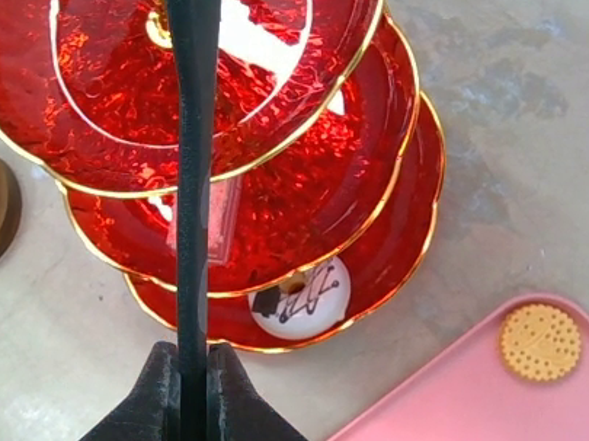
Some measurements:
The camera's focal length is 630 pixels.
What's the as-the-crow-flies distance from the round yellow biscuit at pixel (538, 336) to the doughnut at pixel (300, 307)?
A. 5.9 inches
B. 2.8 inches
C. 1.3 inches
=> A.
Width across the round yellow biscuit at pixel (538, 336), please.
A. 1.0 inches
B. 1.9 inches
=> B.
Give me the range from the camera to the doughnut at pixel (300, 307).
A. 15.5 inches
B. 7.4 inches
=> A.
